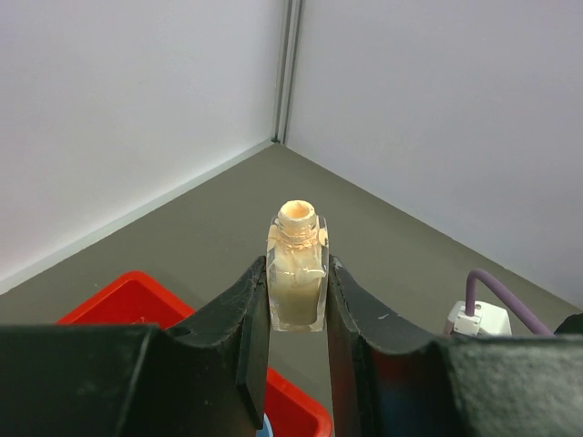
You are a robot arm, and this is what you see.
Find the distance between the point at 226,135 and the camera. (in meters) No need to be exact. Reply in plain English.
The distance between the lens and the point at 226,135 is 0.72 meters.
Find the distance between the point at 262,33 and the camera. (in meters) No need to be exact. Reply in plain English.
The distance between the lens and the point at 262,33 is 0.66 meters.
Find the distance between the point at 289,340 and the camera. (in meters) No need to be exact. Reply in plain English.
The distance between the lens and the point at 289,340 is 0.47 meters.
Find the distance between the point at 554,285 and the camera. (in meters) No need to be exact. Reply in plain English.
The distance between the lens and the point at 554,285 is 0.62 meters.
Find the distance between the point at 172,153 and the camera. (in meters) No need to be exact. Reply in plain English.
The distance between the lens and the point at 172,153 is 0.63 meters.
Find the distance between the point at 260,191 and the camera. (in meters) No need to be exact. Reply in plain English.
The distance between the lens and the point at 260,191 is 0.69 meters.
